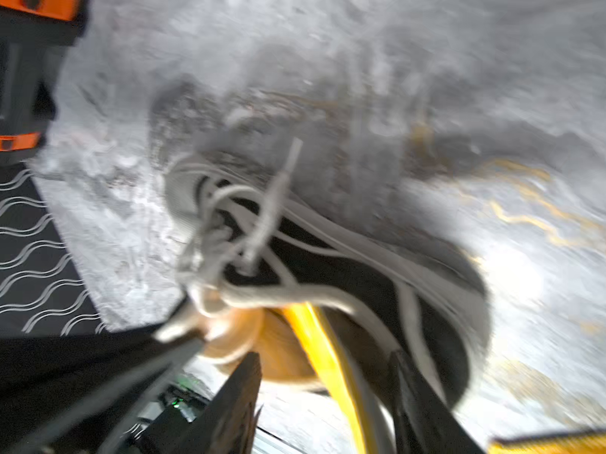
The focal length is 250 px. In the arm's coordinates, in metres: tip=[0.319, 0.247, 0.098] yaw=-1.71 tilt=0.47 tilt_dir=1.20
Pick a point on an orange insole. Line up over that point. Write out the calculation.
Orange insole: at (316, 337)
Going straight down, the gripper lands at: (387, 257)
Error right in the image ≈ -0.017 m
Error up in the image ≈ -0.011 m
Image right, in the arm's axes = (cos(yaw), sin(yaw)) = (cos(-1.71), sin(-1.71)) = (-0.139, -0.990)
Image up, in the arm's axes = (-sin(yaw), cos(yaw)) = (0.990, -0.139)
Move = error right × image right + error up × image up = -0.017 × (-0.139, -0.990) + (-0.011) × (0.990, -0.139) = (-0.009, 0.018) m
Goal = tip + move = (0.319, 0.247) + (-0.009, 0.018) = (0.310, 0.265) m
Distance to move = √((-0.009)² + 0.018²) = 0.02012 m
Already lined up (within 0.02 m)? 0.02012 ≥ 0.02, so no
